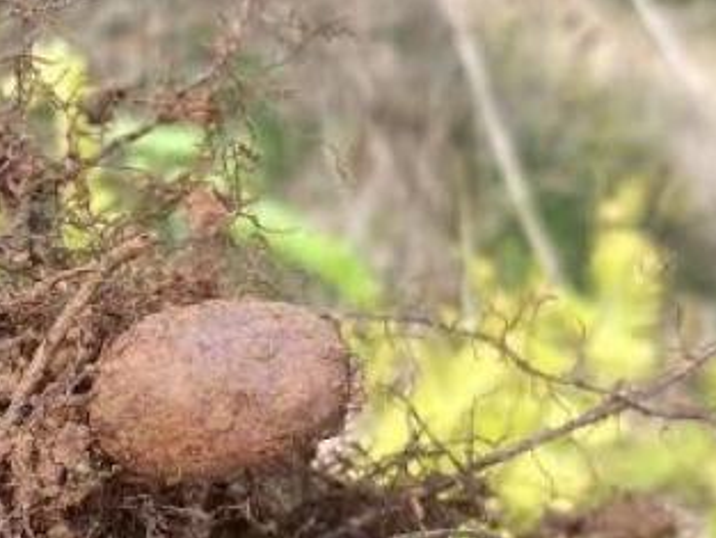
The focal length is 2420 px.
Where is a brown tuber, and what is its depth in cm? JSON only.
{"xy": [218, 390], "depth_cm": 23.6}
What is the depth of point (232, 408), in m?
0.24
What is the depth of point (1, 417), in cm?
24.7
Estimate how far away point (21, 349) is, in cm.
25.4
